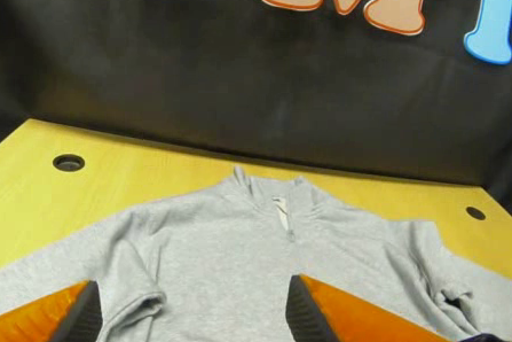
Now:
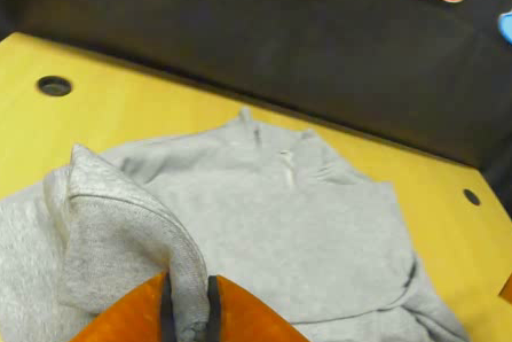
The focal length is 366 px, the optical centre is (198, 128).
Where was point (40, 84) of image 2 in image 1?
[56, 162]
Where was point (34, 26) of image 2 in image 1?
[47, 113]
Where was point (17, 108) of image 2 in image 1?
[37, 183]
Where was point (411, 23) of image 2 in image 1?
[379, 62]
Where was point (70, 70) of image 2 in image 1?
[82, 149]
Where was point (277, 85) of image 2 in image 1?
[268, 141]
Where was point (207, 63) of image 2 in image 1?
[202, 129]
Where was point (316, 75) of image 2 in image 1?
[301, 126]
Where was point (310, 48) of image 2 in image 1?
[291, 103]
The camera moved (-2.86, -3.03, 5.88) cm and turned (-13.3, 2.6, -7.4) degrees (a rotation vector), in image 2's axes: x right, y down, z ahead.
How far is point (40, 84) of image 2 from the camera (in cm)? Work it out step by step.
Same point in image 1: (56, 162)
Lens distortion: too large to triangulate
Depth ≈ 48.6 cm
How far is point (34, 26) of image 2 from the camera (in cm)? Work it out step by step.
Same point in image 1: (47, 113)
Lens distortion: too large to triangulate
Depth ≈ 54.5 cm
